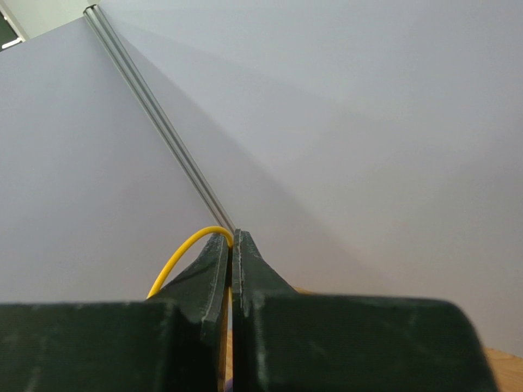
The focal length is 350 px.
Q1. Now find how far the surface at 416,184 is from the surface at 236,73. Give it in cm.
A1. 37.9 cm.

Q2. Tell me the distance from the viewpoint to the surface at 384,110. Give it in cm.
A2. 53.2 cm.

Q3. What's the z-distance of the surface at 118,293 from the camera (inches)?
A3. 35.3 in.

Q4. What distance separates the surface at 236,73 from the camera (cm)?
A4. 68.0 cm.

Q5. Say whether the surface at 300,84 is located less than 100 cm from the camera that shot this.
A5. Yes.

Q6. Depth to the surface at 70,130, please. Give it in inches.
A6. 32.2 in.

